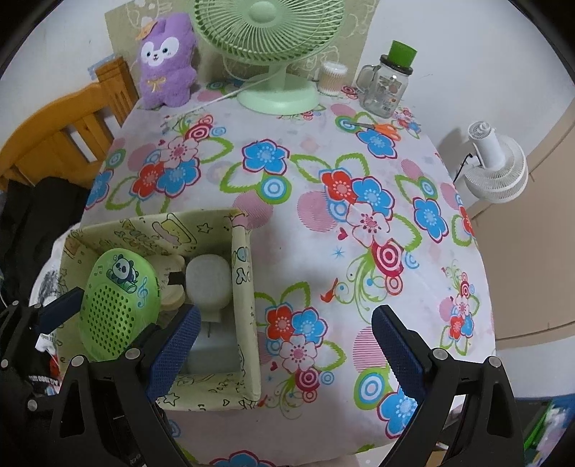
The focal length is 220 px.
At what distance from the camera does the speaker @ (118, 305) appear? 11.8 centimetres
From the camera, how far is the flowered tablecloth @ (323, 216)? 28.9 centimetres
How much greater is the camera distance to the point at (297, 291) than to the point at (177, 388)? 12.0 centimetres
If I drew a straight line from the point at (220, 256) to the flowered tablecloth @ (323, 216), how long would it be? 14.5 centimetres
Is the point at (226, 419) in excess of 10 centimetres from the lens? Yes
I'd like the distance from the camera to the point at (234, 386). 14.9 centimetres
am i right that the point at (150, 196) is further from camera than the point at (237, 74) No
